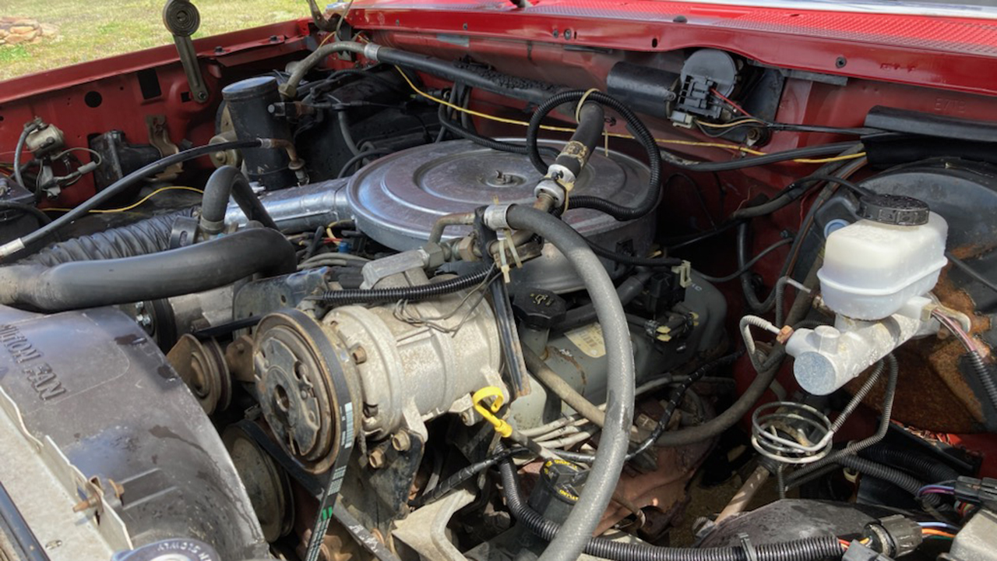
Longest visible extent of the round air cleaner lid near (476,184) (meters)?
0.37m.

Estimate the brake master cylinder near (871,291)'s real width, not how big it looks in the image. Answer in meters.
0.11m.

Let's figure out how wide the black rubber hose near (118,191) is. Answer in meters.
0.02m.

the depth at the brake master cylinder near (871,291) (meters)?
0.90m.

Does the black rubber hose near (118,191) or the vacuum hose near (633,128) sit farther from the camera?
The black rubber hose.

